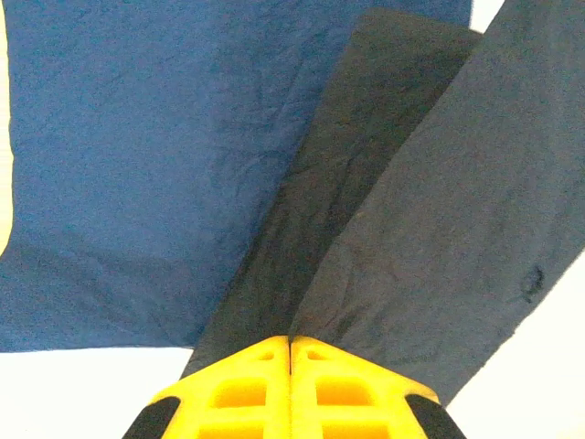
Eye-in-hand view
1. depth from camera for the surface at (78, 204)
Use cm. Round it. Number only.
16
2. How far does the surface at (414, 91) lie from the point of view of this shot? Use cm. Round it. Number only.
17
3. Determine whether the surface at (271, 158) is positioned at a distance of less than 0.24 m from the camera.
yes
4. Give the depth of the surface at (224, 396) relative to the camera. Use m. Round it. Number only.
0.07
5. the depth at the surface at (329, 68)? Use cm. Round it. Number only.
17
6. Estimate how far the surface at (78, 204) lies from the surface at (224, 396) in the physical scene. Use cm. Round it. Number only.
13
